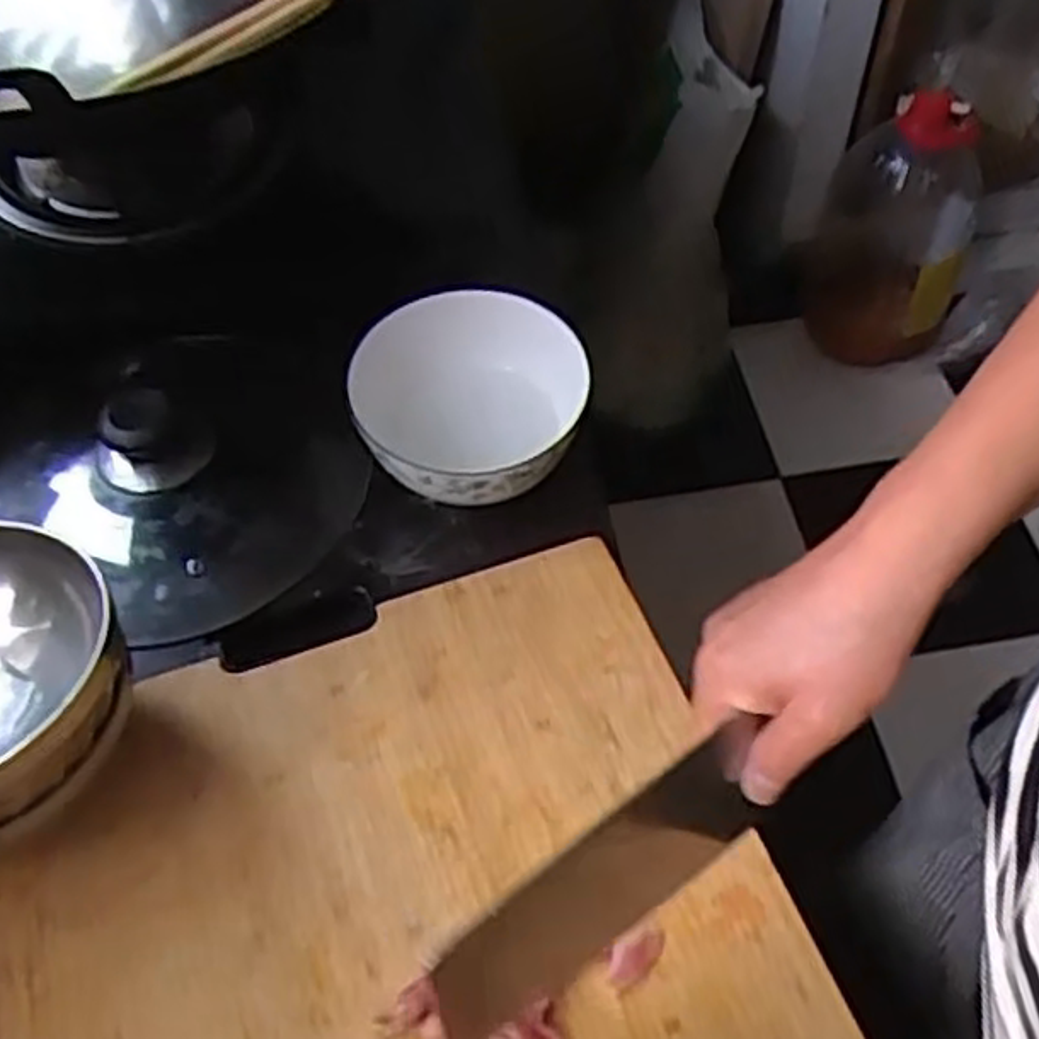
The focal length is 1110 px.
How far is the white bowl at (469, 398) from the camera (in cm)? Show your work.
Edge pixels: (346, 391), (590, 391)
Physical size ≈ 14.2 cm
Size in the image = 590 − 346 = 244 px
Distance = focal length × physical size ÷ size in the image = 1110 × 14.2 ÷ 244 = 64.6 cm
